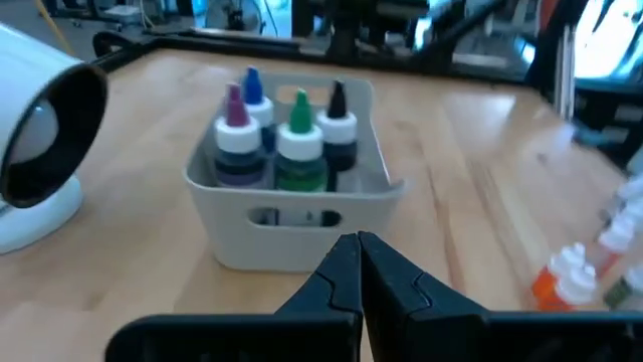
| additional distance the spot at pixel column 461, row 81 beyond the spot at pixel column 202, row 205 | 41 cm |
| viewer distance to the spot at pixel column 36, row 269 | 23 cm |
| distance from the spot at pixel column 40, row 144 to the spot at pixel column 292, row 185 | 18 cm |
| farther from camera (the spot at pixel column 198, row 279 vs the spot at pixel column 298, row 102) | the spot at pixel column 198, row 279 |
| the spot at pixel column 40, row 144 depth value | 23 cm |
